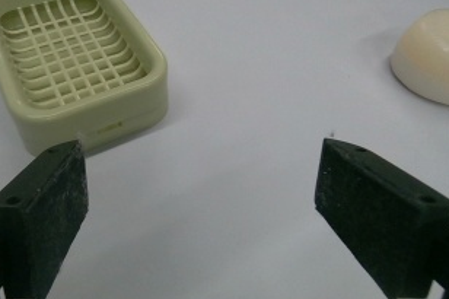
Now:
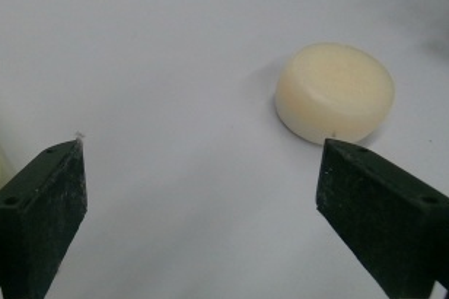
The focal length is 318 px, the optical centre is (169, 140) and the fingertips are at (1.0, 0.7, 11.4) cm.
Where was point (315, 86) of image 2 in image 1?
[447, 40]
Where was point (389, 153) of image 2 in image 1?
out of view
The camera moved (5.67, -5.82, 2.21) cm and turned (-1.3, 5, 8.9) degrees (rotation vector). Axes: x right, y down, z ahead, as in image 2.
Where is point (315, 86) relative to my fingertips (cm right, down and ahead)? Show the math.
Same point in image 1: (447, 40)
Lens distortion: small
Corrected for the turn = (447, 40) rotated by (1.3, -5, -8.9) degrees = (386, 1)
Parallax in y = 1 - 86 = -85 px
Pixels from centre = 1 - 140 = -139 px
Depth = (focal length · move down - pixels from centre · move ahead) / parallax = (318 · (-5.82) - (-139) · 2.21) / (-85) = (-1850.76 - (-307.19)) / (-85) = -1543.57 / (-85) = 18.2 cm
Right of the camera = (x - centre x) · depth / focal length = (315 - 169) · 18.2 / 318 = 8.4 cm
Down from the camera = (y - centre y) · depth / focal length = (86 - 140) · 18.2 / 318 = -3.1 cm
Offset = (right, down, depth) - fingertips = (8.4, -3.1, 18.2) - (1.0, 0.7, 11.4) = (7.4, -3.8, 6.8) cm
Would the fingertips close on that exact spot? no
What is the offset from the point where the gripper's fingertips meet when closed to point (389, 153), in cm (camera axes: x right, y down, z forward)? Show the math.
Same point in image 1: out of view, so can't triangulate
Depth ≈ 20.0 cm
Right of the camera ≈ 14.0 cm
Down from the camera ≈ 0.9 cm
Offset = (right, down, depth) - fingertips = (14.0, 0.9, 20.0) - (1.0, 0.7, 11.4) = (13.0, 0.2, 8.6) cm
Would the fingertips close on that exact spot? no
